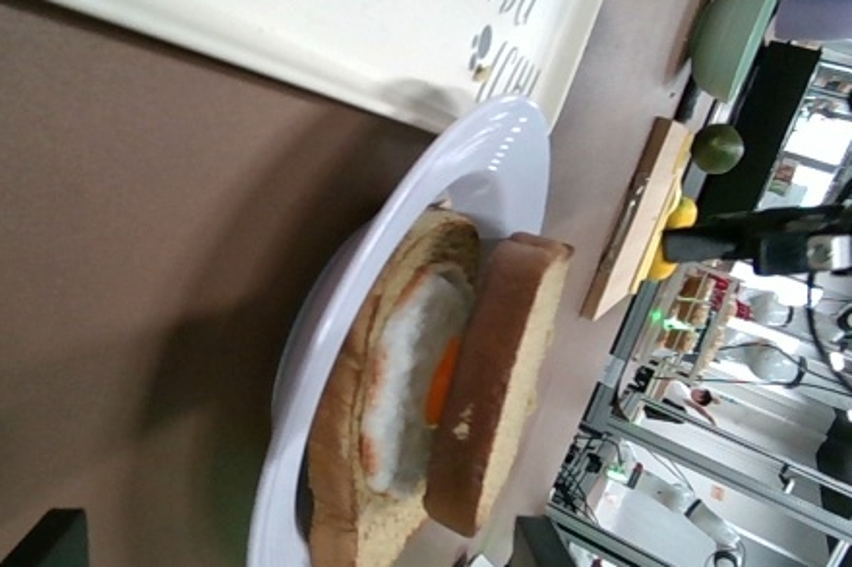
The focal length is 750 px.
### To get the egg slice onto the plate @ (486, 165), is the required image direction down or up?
Up.

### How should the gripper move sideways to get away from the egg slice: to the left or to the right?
Left.

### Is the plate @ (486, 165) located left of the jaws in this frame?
No.

